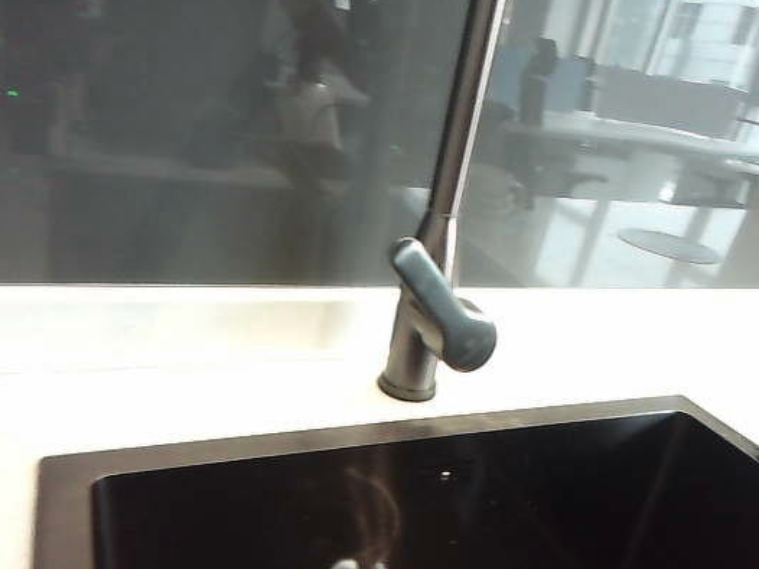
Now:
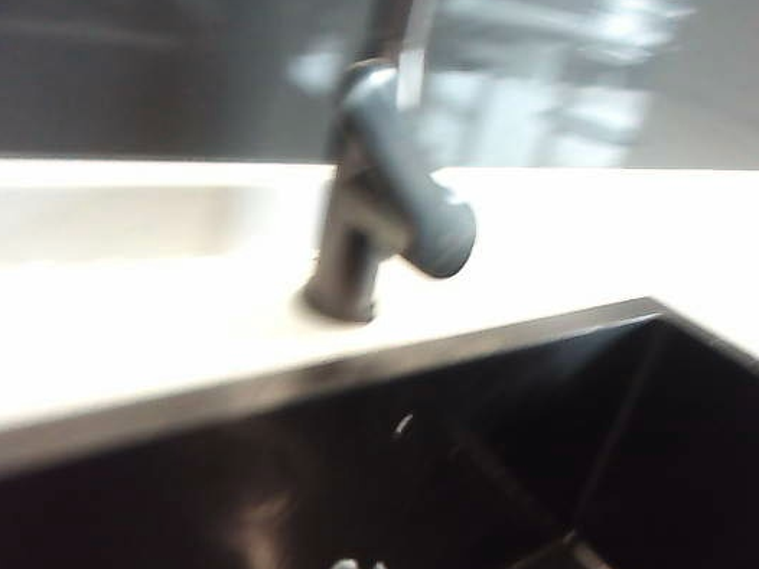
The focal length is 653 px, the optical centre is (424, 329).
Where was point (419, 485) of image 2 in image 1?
[461, 530]
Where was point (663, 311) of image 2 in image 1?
[686, 407]
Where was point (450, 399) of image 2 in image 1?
[484, 462]
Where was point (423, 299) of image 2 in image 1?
[474, 386]
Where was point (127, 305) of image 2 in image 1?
[263, 381]
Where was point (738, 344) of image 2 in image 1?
[751, 436]
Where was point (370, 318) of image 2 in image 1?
[429, 397]
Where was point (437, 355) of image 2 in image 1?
[473, 428]
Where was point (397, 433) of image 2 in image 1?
[440, 484]
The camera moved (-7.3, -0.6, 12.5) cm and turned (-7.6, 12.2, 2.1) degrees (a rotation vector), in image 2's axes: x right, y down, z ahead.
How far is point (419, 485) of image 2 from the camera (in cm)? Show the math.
Same point in image 1: (461, 530)
Lens distortion: small
With the camera's turn undone = (461, 530) rotated by (7.6, -12.2, -2.1) degrees = (328, 441)
Disparity in x = 328 - 419 = -91 px
Pixels from centre = 328 - 424 = -96 px
Depth = (focal length * move right - pixels from centre * move ahead) / disparity = (653 * (-7.3) - (-96) * 12.5) / (-91) = (-4766.9 - (-1200)) / (-91) = -3566.9 / (-91) = 39.2 cm
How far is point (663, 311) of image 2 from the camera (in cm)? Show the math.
Same point in image 1: (686, 407)
Lens distortion: small
With the camera's turn undone = (686, 407) rotated by (7.6, -12.2, -2.1) degrees = (535, 311)
Disparity in x = 535 - 663 = -128 px
Pixels from centre = 535 - 424 = 111 px
Depth = (focal length * move right - pixels from centre * move ahead) / disparity = (653 * (-7.3) - 111 * 12.5) / (-128) = (-4766.9 - 1387.5) / (-128) = -6154.4 / (-128) = 48.1 cm
